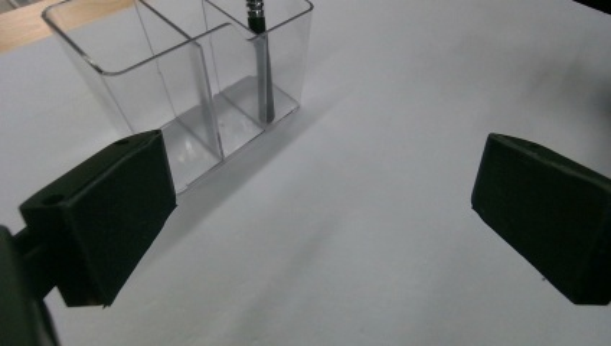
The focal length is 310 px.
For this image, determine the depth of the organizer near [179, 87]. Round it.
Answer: about 0.15 meters
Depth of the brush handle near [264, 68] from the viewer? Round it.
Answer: about 0.19 meters
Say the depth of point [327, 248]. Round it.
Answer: about 0.20 meters
